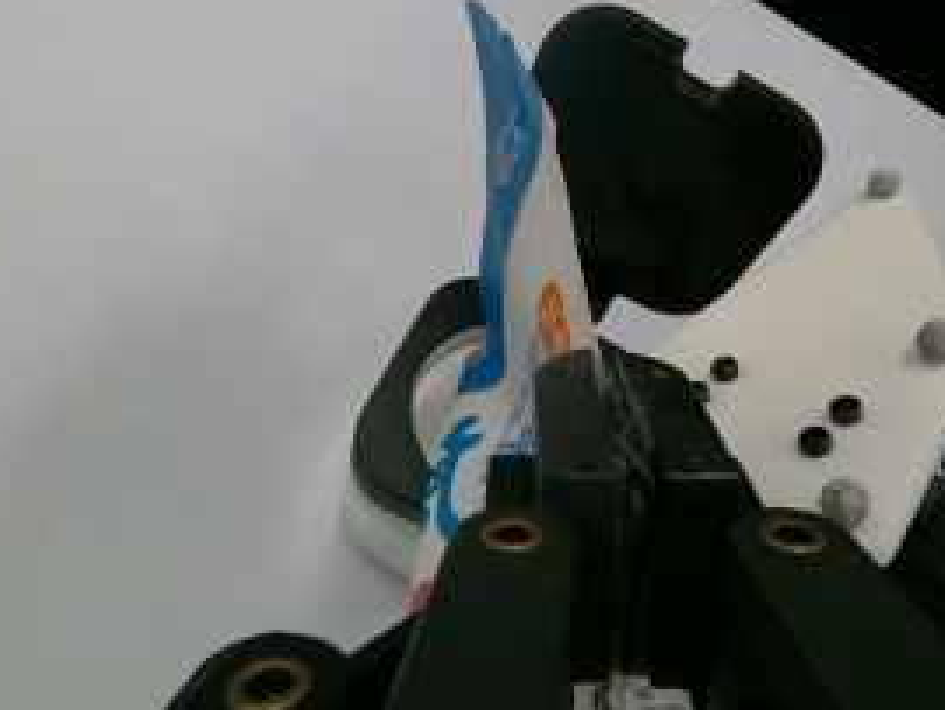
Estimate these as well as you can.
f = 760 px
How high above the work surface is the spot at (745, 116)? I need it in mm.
153 mm
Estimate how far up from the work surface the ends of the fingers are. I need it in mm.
172 mm
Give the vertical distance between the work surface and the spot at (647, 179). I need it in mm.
127 mm
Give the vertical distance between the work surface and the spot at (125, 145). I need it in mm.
0 mm
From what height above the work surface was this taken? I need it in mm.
269 mm
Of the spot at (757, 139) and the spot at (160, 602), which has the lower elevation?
The spot at (160, 602)
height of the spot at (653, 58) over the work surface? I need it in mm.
154 mm
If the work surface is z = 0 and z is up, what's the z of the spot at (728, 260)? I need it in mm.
117 mm
